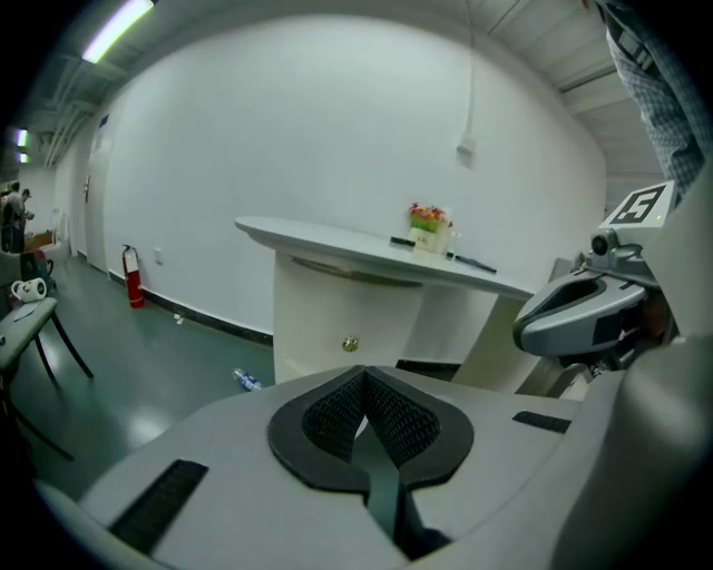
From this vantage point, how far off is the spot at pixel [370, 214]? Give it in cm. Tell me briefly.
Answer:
The estimated depth of the spot at pixel [370, 214] from the camera is 74.3 centimetres.
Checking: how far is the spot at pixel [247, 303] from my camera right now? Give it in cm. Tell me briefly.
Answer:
The z-distance from the camera to the spot at pixel [247, 303] is 89.8 centimetres.
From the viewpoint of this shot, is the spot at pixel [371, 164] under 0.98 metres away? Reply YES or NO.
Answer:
YES
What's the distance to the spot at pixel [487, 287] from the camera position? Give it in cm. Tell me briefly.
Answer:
From the viewpoint of this photo, the spot at pixel [487, 287] is 24.9 centimetres away.
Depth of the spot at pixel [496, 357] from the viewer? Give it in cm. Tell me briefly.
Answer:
Measured from the camera, the spot at pixel [496, 357] is 50.0 centimetres away.
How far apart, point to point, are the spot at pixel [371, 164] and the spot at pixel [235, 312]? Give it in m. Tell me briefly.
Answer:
Between the spot at pixel [371, 164] and the spot at pixel [235, 312], the distance is 1.145 metres.
